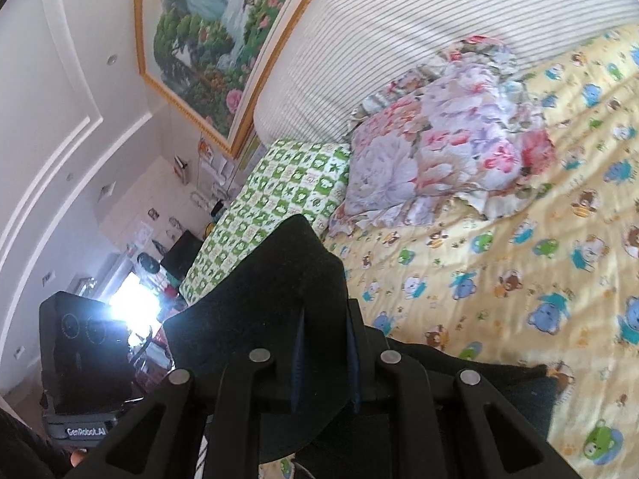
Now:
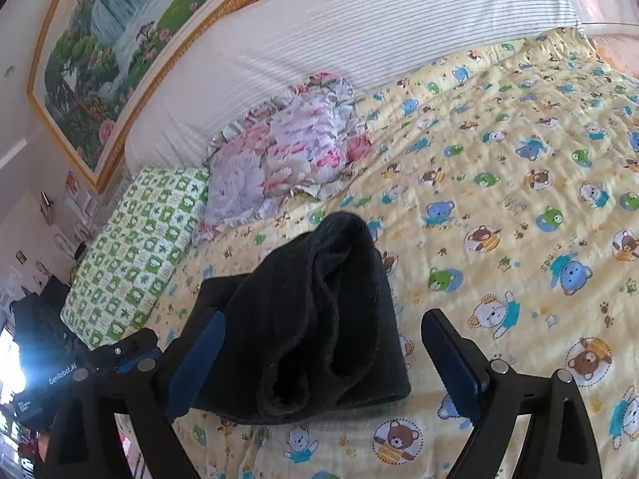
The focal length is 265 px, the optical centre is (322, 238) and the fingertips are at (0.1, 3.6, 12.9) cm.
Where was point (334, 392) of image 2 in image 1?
out of view
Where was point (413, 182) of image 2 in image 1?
[615, 240]
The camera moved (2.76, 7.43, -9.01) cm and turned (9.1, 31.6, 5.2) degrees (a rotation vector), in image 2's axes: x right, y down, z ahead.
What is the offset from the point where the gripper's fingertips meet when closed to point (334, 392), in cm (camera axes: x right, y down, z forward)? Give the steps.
In image 1: out of view, so can't triangulate
Depth ≈ 12.0 cm
Right of the camera ≈ 0.6 cm
Down from the camera ≈ 8.0 cm
Offset = (right, down, depth) - fingertips = (0.6, 8.0, 12.0) - (0.1, 3.6, 12.9) = (0.5, 4.4, -0.9) cm
Between the fingers? no
